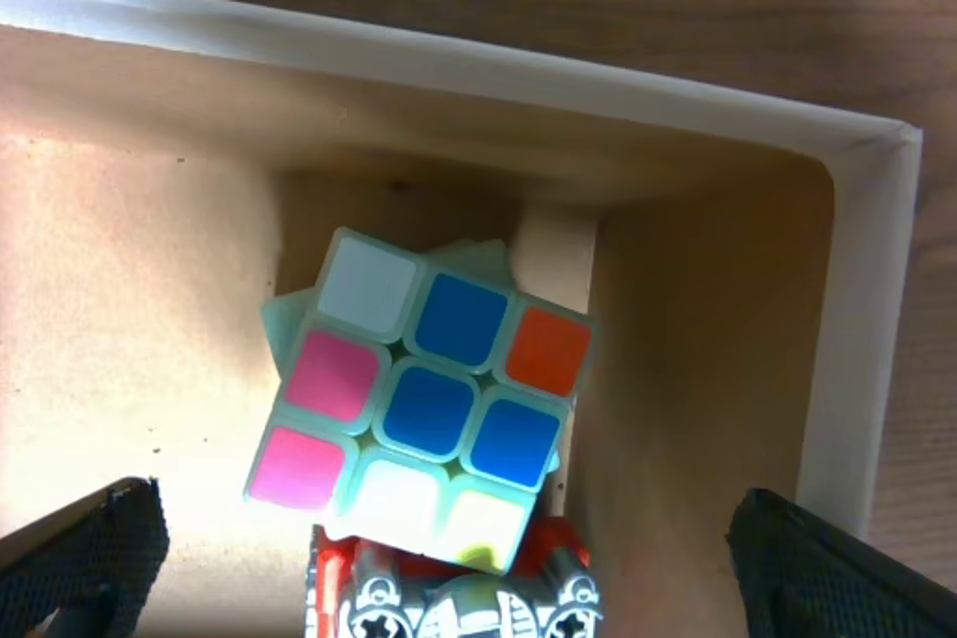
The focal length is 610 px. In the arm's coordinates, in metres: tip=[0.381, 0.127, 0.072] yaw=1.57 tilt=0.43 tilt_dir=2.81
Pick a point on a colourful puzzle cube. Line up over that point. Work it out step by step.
Colourful puzzle cube: pixel (422, 398)
Spot straight below the gripper: (422, 488)
Error right in the picture ≈ 0.000 m
Error up in the picture ≈ 0.018 m
Picture right, in the arm's axes = (cos(yaw), sin(yaw)) = (cos(1.57), sin(1.57)) = (0.001, 1.000)
Picture up, in the arm's axes = (-sin(yaw), cos(yaw)) = (-1.000, 0.001)
Move = error right × picture right + error up × picture up = 0.000 × (0.001, 1.000) + 0.018 × (-1.000, 0.001) = (-0.018, 0.000) m
Target = tip + move = (0.381, 0.127) + (-0.018, 0.000) = (0.363, 0.127) m
Length of the move = √((-0.018)² + 0.000²) = 0.018 m
Already lined up (within 0.02 m)? 0.018 < 0.02, so yes
